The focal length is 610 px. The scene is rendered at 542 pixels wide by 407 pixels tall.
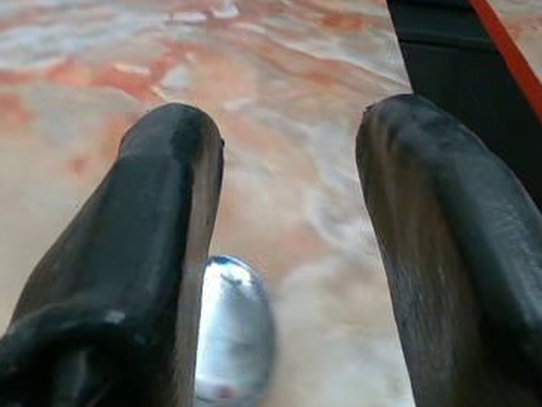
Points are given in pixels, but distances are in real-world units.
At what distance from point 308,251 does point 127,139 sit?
0.18 meters

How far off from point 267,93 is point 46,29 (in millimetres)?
183

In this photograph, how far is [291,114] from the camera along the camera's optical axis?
0.37 m

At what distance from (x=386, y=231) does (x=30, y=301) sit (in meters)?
0.06

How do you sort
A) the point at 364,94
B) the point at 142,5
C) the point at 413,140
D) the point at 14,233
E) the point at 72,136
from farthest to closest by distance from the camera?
the point at 142,5 > the point at 364,94 > the point at 72,136 > the point at 14,233 > the point at 413,140

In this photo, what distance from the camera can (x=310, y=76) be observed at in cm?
41.7

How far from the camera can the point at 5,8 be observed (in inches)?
18.41

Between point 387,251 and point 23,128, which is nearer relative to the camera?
point 387,251

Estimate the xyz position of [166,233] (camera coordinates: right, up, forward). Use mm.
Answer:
(-12, -3, 66)

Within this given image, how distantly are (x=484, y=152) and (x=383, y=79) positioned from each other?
0.36m

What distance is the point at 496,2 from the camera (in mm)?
578

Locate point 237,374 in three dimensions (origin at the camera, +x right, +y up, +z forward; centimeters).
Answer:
(-1.1, -5.4, 19.4)

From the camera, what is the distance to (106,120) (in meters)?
0.34

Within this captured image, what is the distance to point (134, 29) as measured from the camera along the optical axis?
1.500 ft

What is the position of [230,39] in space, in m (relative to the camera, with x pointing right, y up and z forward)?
(-0.033, 0.128, 0.460)

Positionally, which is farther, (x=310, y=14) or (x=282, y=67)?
(x=310, y=14)

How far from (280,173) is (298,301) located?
9.2 centimetres

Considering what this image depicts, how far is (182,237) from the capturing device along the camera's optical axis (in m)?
0.07

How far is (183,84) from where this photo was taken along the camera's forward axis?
384mm

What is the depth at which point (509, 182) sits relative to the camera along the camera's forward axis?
7.1cm

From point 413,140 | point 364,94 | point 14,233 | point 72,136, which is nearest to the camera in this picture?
point 413,140

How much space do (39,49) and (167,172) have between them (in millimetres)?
378

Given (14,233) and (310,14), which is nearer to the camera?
(14,233)
